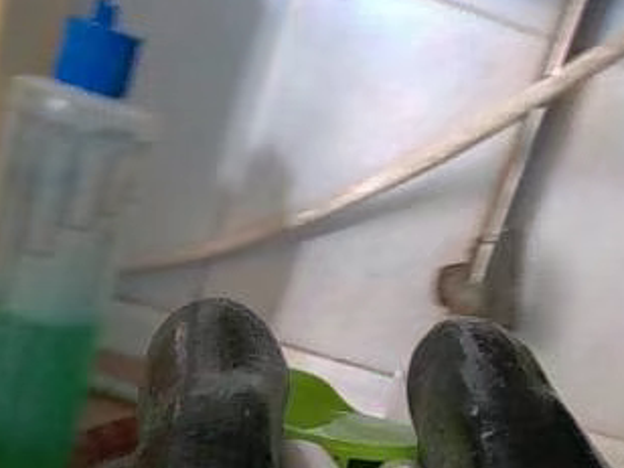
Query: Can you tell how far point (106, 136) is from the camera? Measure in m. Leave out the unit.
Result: 0.315
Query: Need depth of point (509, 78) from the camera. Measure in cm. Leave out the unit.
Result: 52.1
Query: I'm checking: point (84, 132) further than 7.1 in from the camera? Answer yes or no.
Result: yes
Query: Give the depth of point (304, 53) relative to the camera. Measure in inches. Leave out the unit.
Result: 19.8
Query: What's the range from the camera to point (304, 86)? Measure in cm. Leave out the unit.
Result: 50.5
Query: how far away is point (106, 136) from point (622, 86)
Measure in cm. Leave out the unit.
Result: 35.5
